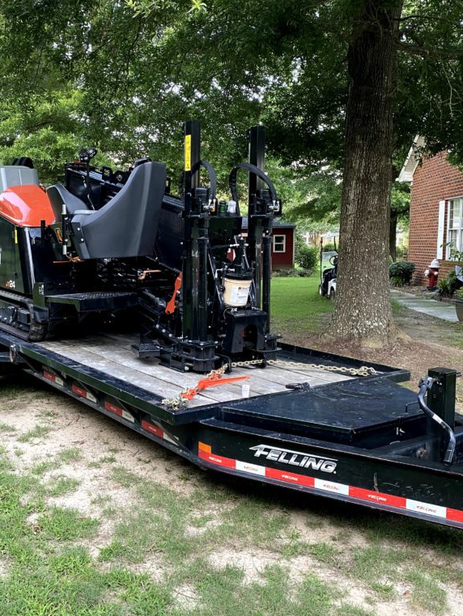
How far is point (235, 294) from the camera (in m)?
4.27
